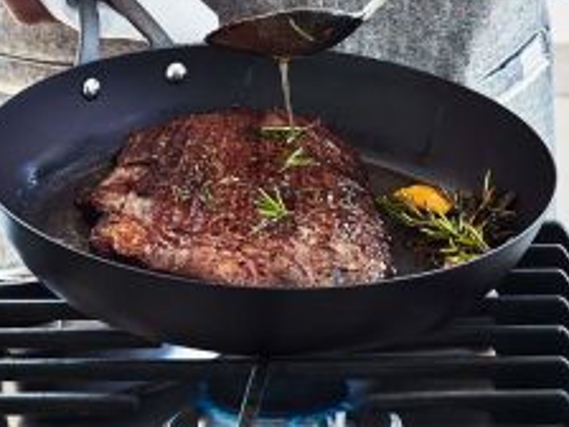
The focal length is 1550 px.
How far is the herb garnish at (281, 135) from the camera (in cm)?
116.9
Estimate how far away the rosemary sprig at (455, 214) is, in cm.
111.0
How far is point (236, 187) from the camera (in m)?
1.089
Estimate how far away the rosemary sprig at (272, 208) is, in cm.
107.1
